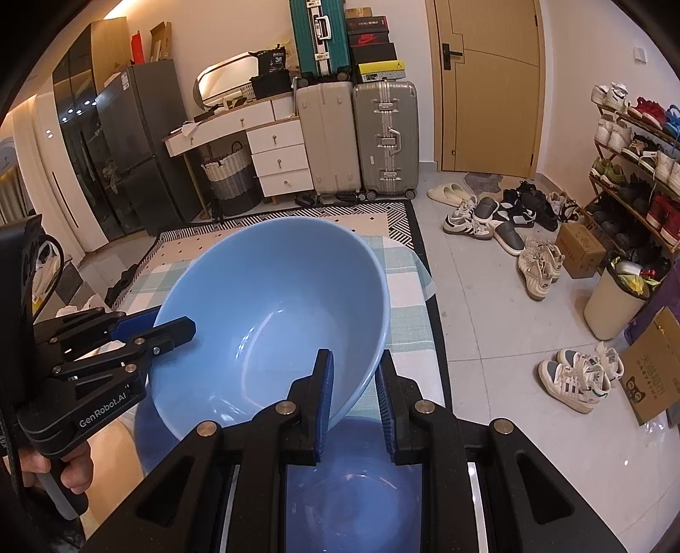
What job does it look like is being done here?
Stacking or unstacking bowls
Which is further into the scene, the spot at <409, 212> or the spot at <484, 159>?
the spot at <484, 159>
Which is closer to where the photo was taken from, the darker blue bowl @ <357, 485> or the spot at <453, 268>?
the darker blue bowl @ <357, 485>
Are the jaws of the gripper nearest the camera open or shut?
Partly open
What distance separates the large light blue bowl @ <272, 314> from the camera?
22.1 cm
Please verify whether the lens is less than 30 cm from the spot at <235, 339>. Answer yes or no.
yes
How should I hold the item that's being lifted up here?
Grip it firmly by the rim and keep it steady so it doesn't slip or tip over.
